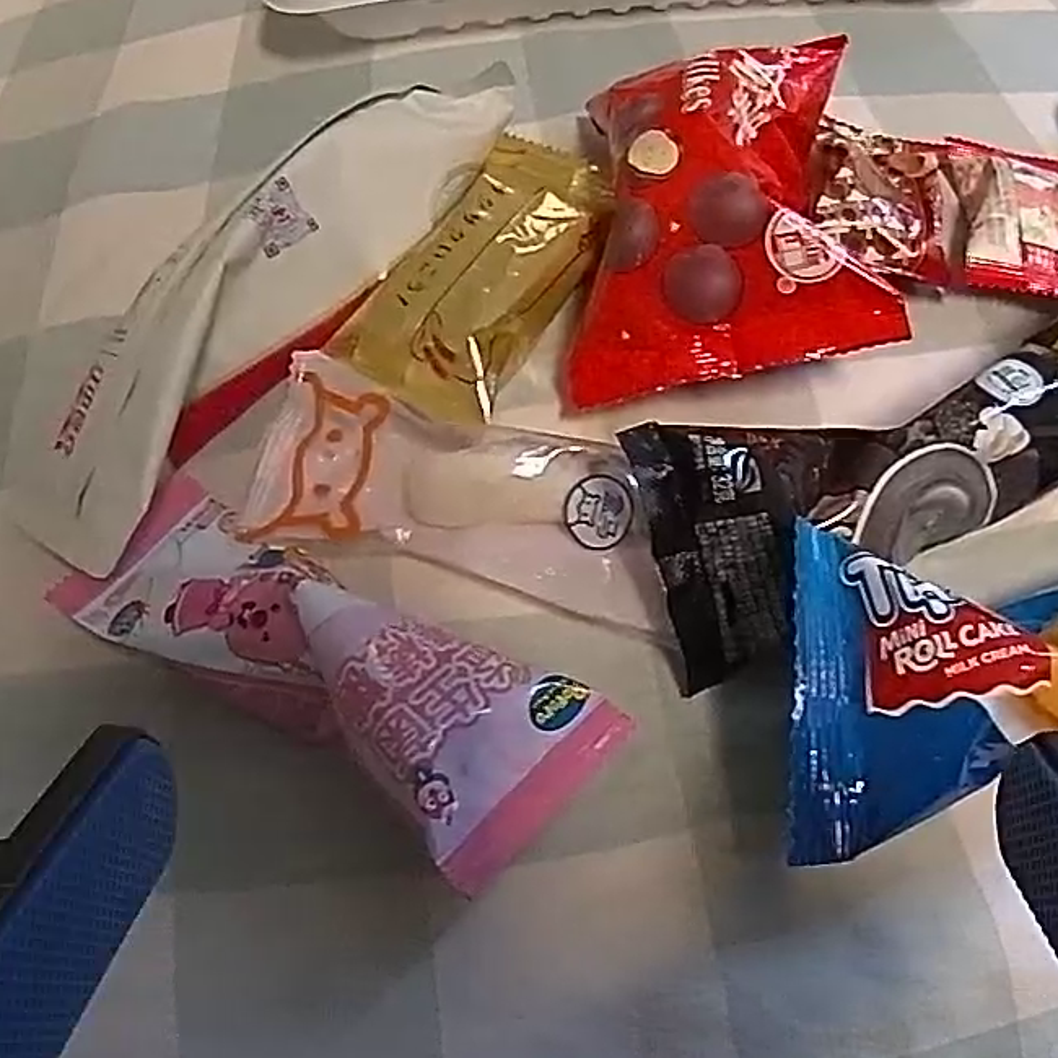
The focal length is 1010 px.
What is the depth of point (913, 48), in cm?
36.1
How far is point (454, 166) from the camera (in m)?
0.292
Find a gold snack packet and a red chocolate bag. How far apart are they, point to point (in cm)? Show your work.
Gold snack packet: pixel (466, 303), depth ~ 27.1 cm
Red chocolate bag: pixel (718, 280), depth ~ 25.0 cm
Offset across the image ~ 6.6 cm
Depth offset = 27.1 - 25.0 = 2.1 cm
Total distance = sqrt(offset across the image**2 + depth offset**2) = sqrt(6.6**2 + 2.1**2) = 6.9 cm
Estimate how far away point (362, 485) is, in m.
0.244
